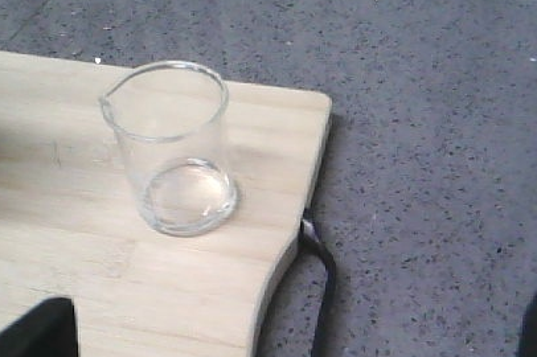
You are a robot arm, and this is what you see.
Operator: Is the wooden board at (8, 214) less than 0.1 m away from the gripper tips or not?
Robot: no
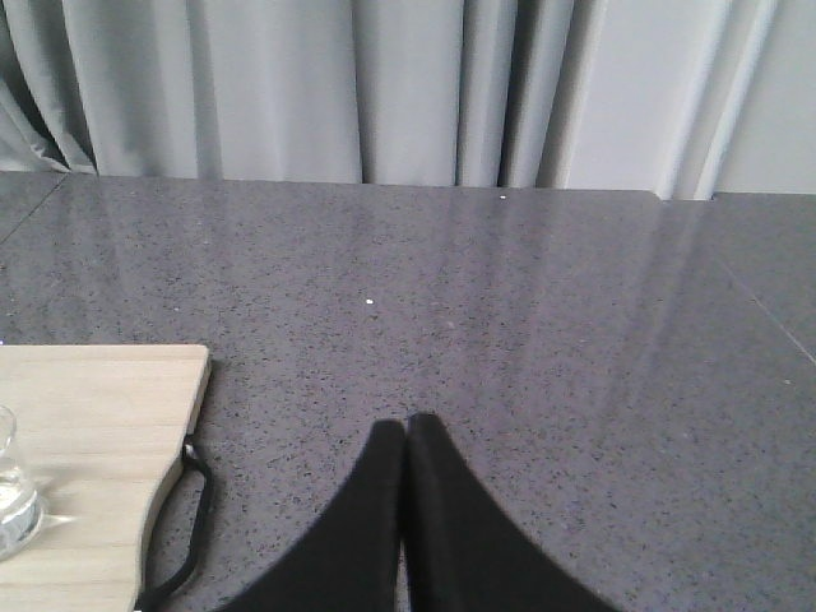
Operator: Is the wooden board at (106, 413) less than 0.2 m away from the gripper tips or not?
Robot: no
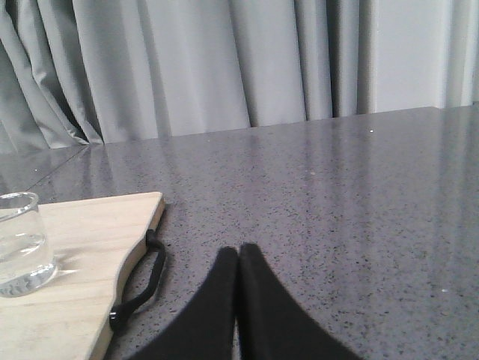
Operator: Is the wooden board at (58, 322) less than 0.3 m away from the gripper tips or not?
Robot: yes
